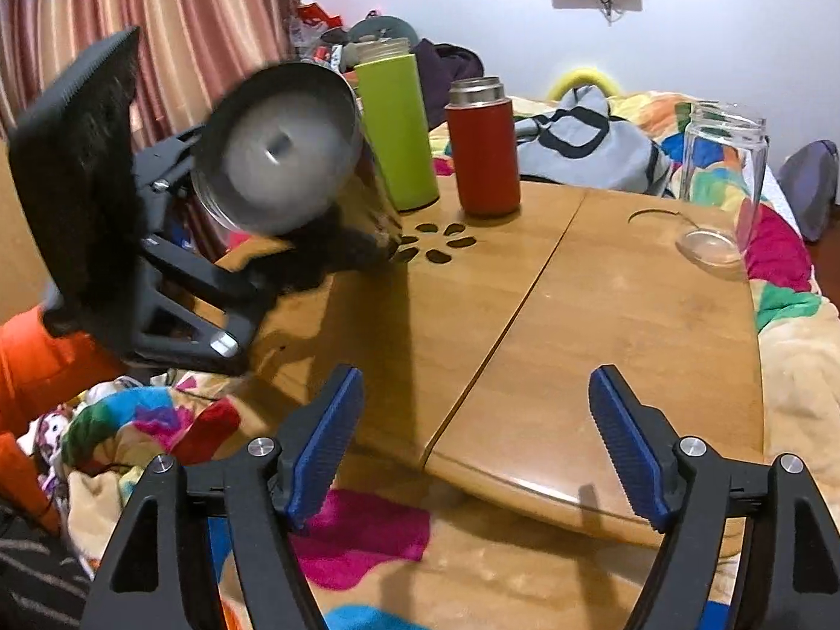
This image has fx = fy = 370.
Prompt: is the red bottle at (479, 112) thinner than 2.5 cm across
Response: no

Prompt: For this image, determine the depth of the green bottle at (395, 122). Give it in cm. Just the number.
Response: 33.2

